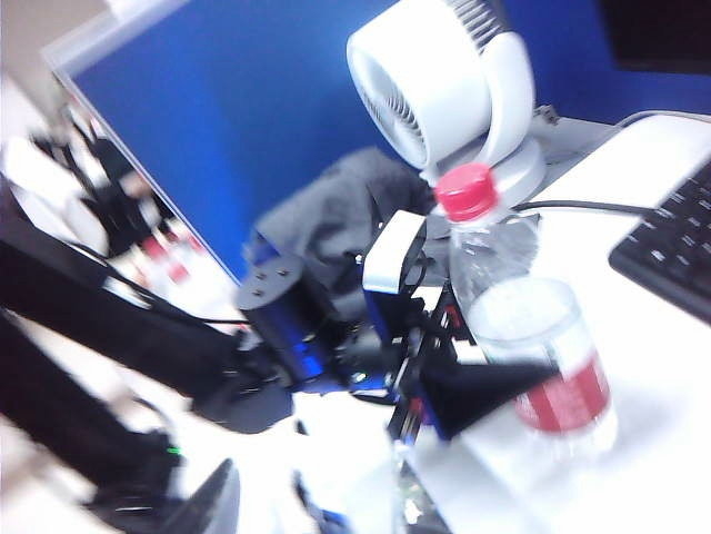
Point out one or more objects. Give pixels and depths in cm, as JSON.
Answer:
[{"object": "white fan", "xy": [444, 78], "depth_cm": 59.2}, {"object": "grey cloth", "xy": [334, 213], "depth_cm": 60.8}, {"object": "bottle", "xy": [533, 356], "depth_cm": 26.4}]

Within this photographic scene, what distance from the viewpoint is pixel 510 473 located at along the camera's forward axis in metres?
0.381

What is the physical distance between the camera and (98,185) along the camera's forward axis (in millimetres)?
2294

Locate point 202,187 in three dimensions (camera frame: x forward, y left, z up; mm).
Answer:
(724, 228, 111)

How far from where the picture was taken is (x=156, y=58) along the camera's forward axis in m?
0.649

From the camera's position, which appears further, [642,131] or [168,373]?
[642,131]

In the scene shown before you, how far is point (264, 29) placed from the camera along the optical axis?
68.9 centimetres

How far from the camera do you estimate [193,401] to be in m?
0.386

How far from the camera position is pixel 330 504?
18.44 inches

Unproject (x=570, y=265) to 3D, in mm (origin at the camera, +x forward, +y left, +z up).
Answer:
(508, -209, 0)

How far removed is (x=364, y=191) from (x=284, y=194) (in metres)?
0.196

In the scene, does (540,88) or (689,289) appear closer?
(689,289)

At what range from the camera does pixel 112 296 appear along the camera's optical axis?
0.346 metres

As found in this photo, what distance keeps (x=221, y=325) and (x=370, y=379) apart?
12.9cm

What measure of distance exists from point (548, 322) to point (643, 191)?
1.214ft

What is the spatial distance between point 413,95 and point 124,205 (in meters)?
2.068

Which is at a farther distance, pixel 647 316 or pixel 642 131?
pixel 642 131

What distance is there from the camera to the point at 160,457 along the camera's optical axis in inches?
19.33
